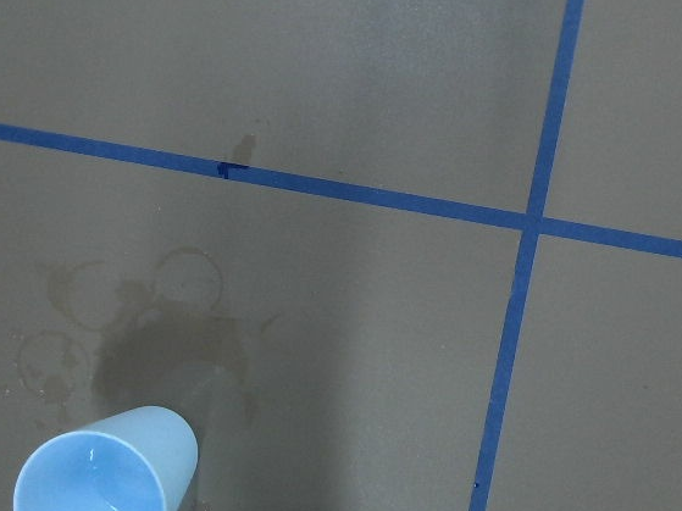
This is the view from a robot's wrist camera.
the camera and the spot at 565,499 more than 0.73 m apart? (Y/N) N
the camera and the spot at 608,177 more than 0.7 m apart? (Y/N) N
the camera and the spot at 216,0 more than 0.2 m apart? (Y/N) Y
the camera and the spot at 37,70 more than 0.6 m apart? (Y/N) N
